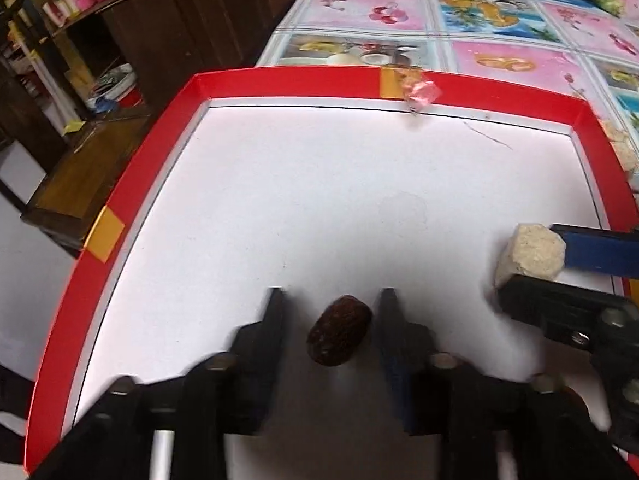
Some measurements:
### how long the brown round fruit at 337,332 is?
Lengthwise, the brown round fruit at 337,332 comes in at around 2.6 cm.

